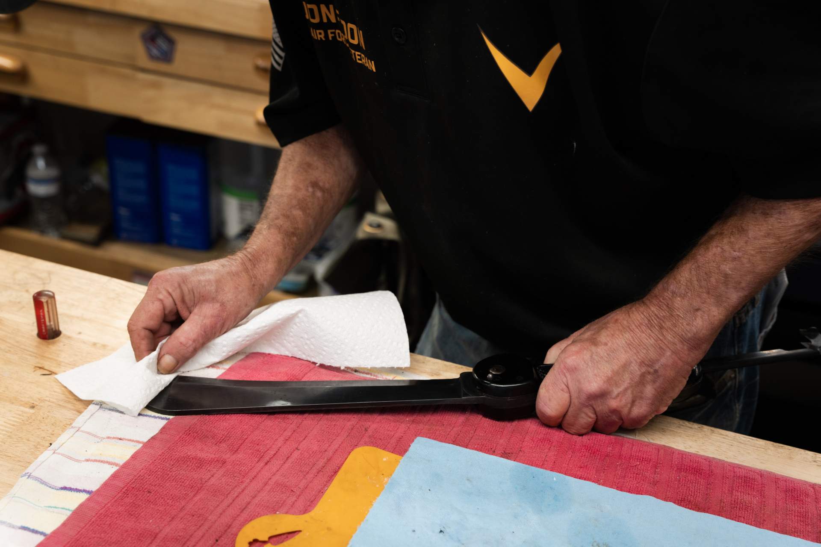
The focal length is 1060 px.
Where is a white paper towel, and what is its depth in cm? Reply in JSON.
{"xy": [267, 334], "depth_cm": 92.7}
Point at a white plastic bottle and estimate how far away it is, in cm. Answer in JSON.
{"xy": [44, 191], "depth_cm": 182.9}
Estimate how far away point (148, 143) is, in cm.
178.5
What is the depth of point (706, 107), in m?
0.79
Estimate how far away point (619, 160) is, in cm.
87.2
